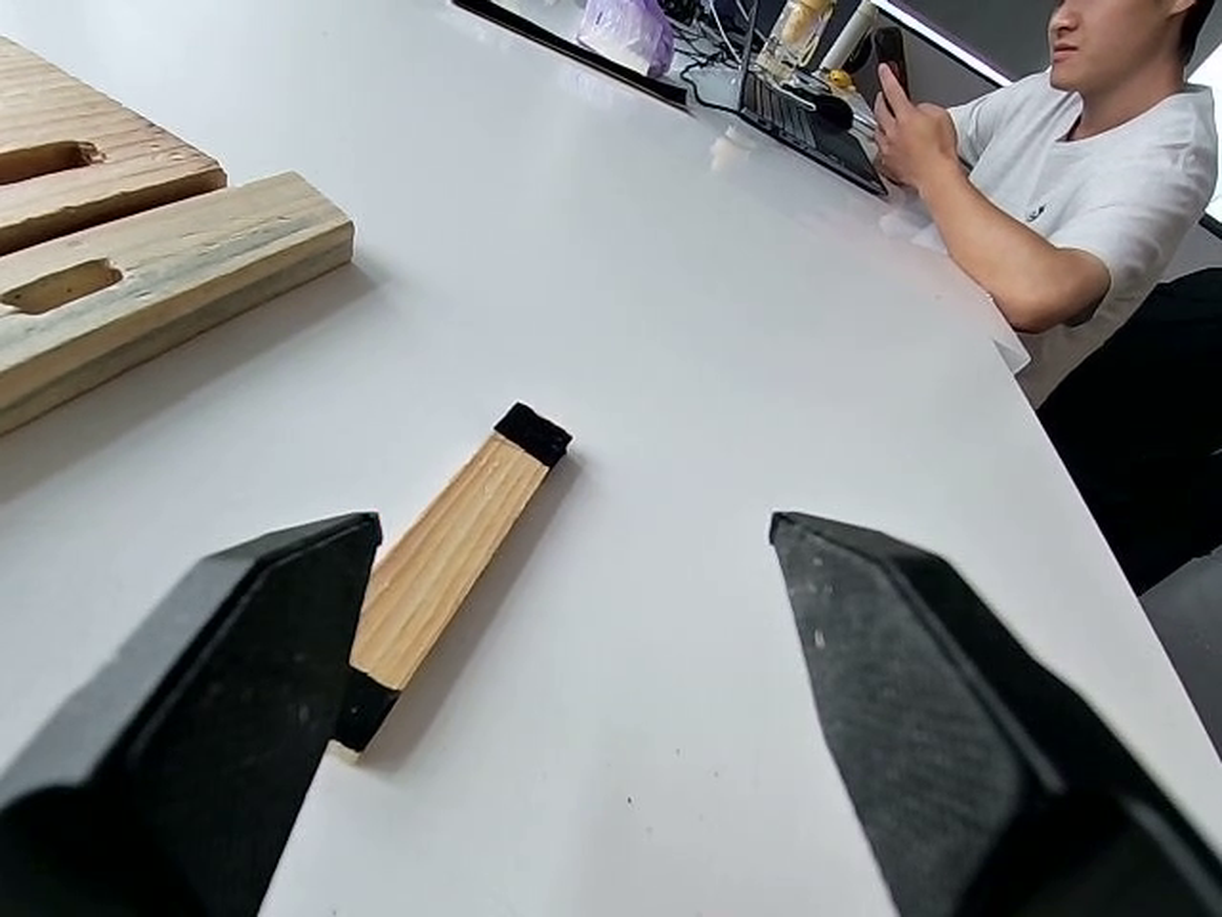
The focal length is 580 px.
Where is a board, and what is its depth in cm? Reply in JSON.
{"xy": [104, 297], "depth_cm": 16.1}
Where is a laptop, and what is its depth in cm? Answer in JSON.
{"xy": [766, 106], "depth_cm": 72.4}
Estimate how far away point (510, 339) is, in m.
0.250
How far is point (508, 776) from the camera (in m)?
0.142
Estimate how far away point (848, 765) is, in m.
0.076
